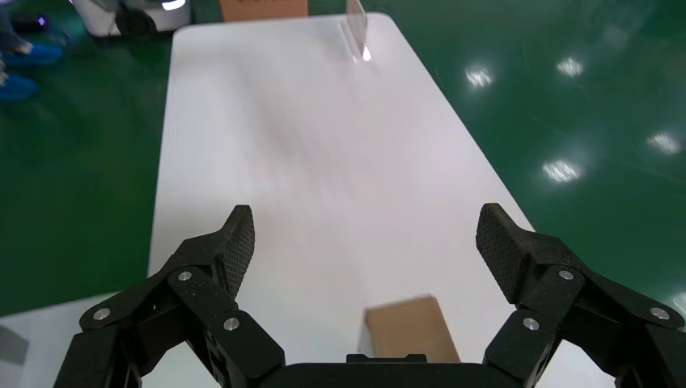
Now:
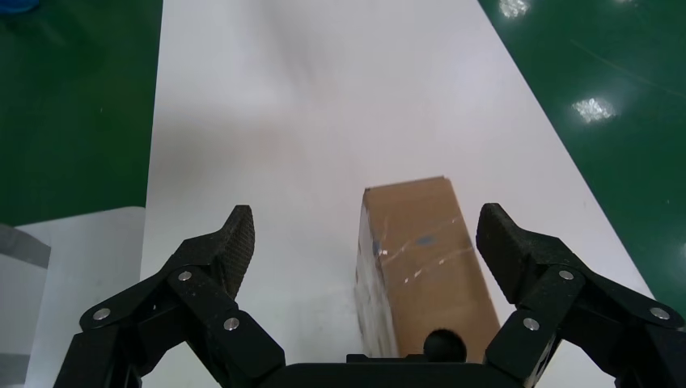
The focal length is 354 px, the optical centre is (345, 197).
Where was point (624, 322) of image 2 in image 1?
on the gripper
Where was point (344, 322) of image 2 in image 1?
out of view
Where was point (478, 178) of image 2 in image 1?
[459, 270]
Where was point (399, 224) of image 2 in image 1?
[396, 351]
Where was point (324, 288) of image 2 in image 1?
hidden
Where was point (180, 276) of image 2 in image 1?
on the gripper
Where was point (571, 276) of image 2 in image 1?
on the gripper
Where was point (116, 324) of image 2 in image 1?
on the gripper
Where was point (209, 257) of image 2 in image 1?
on the gripper
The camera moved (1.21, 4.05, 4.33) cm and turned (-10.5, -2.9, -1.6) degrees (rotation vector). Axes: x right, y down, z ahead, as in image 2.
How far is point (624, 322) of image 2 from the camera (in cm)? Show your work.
In image 1: it moves with the camera, so can't triangulate
Estimated depth ≈ 9.0 cm
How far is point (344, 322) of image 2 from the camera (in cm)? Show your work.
In image 1: out of view, so can't triangulate
Estimated depth ≈ 37.7 cm
